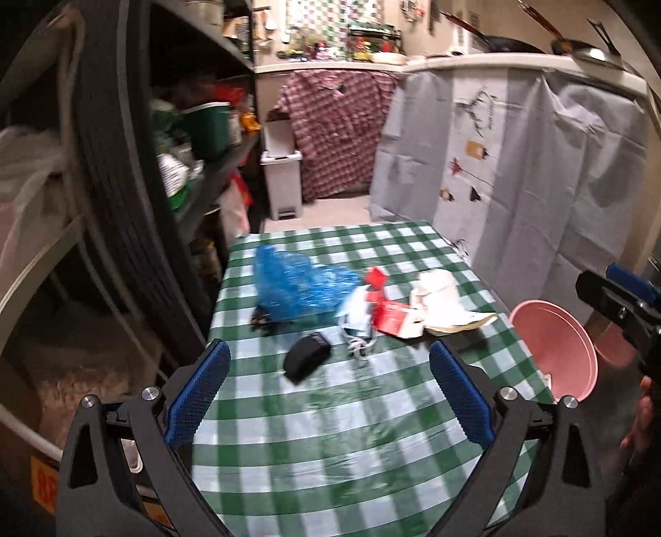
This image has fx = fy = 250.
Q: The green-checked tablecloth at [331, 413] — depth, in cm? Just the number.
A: 24.4
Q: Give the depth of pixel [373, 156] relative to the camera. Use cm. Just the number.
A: 132.5
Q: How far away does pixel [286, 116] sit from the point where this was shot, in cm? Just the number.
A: 111.1
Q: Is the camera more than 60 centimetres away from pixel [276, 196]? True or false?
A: True.
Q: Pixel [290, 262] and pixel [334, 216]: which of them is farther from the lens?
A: pixel [334, 216]
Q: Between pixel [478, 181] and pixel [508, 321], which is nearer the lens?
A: pixel [508, 321]
